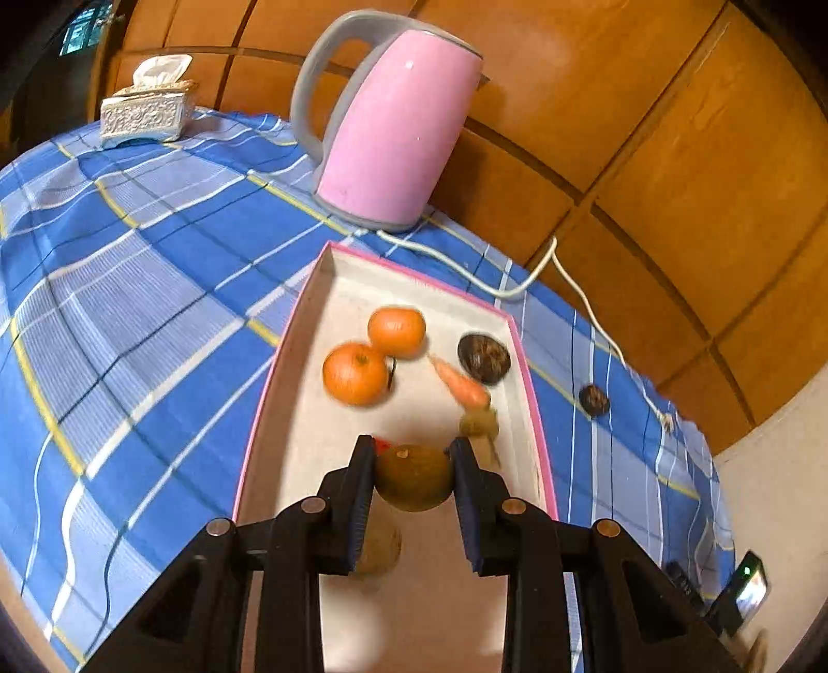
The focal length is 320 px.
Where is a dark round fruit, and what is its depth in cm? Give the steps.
Position in the image: (484, 359)
Edges: (459, 342), (507, 373)
Span in pixels = √((507 - 459)² + (373 - 342)²) = 57 px
True span ≈ 4.8 cm
Distance from the camera = focal length · true span / span in pixels = 320 · 4.8 / 57 = 26.9 cm
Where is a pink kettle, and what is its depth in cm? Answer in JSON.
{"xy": [394, 125], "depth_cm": 24.8}
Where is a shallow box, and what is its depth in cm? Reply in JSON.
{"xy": [282, 363], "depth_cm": 17.7}
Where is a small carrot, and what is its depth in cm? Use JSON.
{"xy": [462, 386], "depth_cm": 23.3}
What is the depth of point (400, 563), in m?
0.151
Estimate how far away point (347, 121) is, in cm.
25.1
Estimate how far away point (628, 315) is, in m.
0.465
